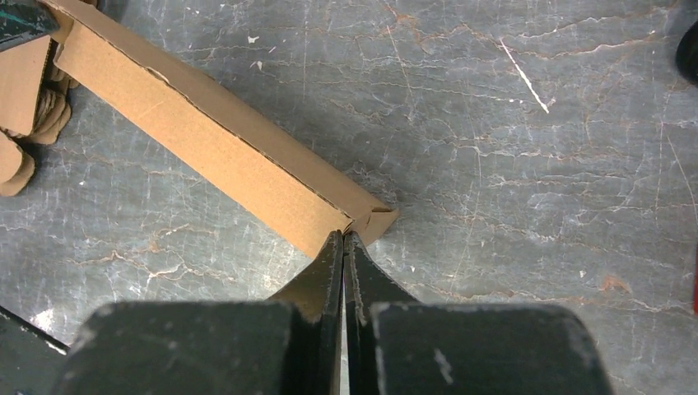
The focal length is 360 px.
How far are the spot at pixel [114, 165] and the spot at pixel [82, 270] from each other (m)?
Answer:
They're about 0.112 m apart.
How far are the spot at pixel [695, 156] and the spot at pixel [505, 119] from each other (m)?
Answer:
They're about 0.127 m apart.
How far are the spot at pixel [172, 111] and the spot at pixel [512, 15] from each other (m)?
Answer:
They're about 0.254 m apart.
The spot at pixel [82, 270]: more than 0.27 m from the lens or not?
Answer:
Yes
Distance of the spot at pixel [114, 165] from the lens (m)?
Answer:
Approximately 0.349 m.
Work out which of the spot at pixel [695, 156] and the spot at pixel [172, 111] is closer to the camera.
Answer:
The spot at pixel [172, 111] is closer to the camera.
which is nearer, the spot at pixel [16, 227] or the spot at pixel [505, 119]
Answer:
The spot at pixel [505, 119] is nearer.
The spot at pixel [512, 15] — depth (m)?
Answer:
0.272 m from the camera.
